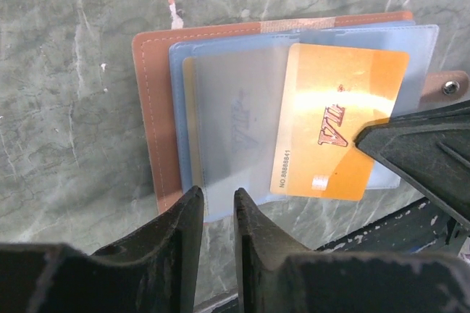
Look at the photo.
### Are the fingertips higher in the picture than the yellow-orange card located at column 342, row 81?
No.

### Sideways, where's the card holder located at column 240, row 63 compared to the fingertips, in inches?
0.4 inches to the right.

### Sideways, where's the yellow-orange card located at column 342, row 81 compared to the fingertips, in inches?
2.3 inches to the right.

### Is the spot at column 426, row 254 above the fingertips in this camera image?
No.

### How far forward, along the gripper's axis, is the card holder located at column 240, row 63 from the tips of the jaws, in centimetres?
About 4.0 centimetres.

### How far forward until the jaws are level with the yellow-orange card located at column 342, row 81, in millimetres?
About 41 millimetres.

